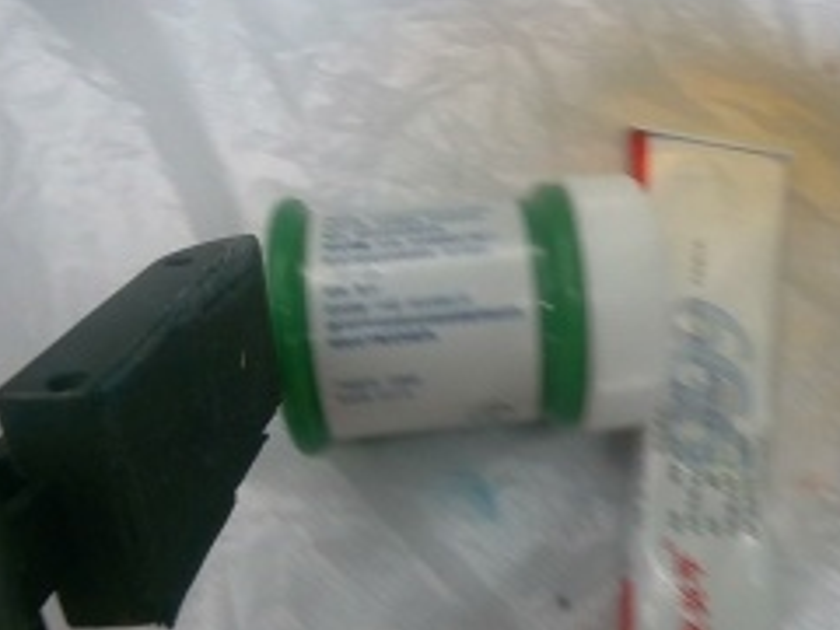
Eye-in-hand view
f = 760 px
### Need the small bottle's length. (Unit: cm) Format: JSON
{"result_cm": 5.3}

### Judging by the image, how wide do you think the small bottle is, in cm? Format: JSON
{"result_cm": 3.2}

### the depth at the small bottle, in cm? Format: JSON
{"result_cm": 10.6}

